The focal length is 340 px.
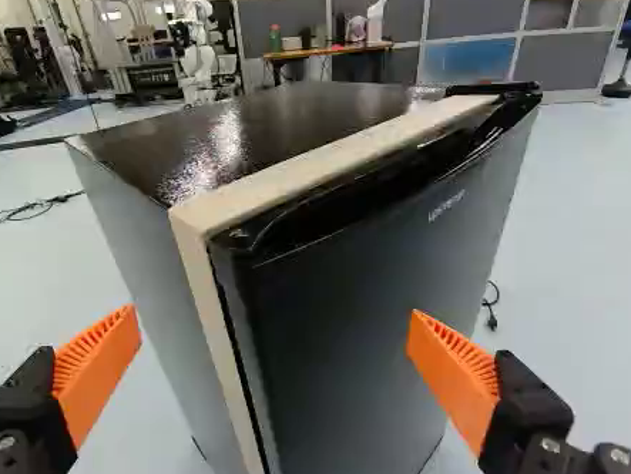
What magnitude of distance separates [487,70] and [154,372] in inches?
151.98

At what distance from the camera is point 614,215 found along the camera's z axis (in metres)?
1.779

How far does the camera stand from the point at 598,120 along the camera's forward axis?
311.7 cm

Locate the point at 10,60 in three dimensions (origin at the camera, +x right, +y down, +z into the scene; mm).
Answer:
(-5426, -3166, 5478)

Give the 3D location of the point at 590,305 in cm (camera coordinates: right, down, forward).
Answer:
(94.8, 24.0, 126.9)

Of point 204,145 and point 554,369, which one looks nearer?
point 204,145

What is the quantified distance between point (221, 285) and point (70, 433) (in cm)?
12.5

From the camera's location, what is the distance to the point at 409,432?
1.896 ft

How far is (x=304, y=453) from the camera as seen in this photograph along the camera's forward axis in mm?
327

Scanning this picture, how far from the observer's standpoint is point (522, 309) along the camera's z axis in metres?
1.261

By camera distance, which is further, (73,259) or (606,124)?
(606,124)

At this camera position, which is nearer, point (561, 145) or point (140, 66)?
point (561, 145)

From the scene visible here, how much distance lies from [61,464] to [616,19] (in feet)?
15.147

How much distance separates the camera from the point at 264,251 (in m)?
0.204

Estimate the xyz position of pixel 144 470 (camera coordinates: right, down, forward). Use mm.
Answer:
(-413, 569, 766)

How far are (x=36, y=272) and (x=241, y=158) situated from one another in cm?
174.5

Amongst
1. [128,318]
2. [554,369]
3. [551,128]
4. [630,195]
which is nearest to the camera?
[128,318]

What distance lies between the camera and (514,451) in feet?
0.371

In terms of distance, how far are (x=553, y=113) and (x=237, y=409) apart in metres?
4.023

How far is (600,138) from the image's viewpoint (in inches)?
107.27

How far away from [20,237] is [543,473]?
2449 mm

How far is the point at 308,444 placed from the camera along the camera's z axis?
1.073 feet

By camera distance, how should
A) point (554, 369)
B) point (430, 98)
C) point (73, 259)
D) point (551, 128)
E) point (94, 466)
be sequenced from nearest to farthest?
point (430, 98) → point (94, 466) → point (554, 369) → point (73, 259) → point (551, 128)
